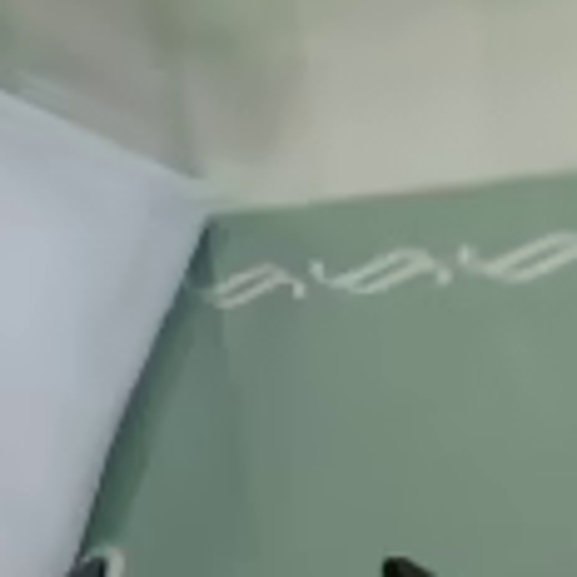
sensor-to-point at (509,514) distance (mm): 275
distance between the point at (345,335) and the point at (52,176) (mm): 91
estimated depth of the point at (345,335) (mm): 286
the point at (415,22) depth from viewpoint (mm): 274
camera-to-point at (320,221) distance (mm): 286
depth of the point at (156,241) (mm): 301
